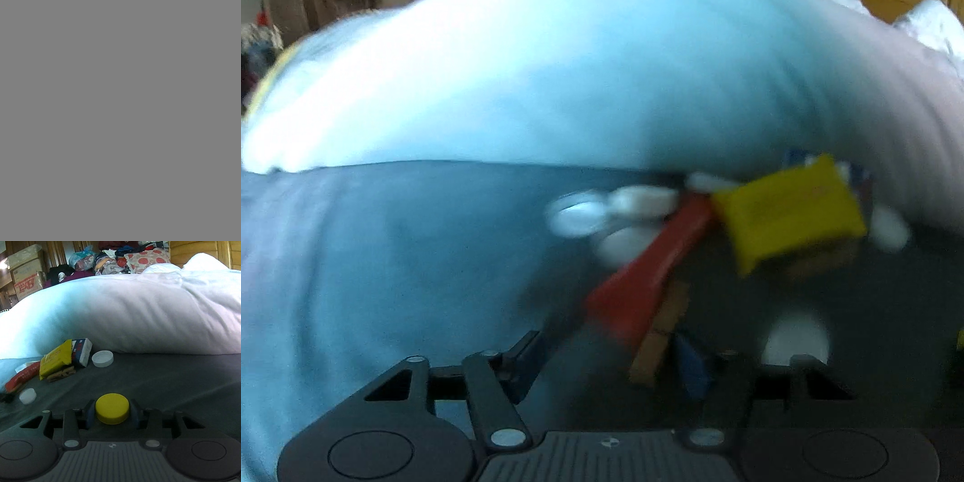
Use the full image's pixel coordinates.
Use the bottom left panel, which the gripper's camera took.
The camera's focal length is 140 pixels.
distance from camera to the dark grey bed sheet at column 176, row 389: 19.2 centimeters.
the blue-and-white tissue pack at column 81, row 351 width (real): 3.6 centimeters.
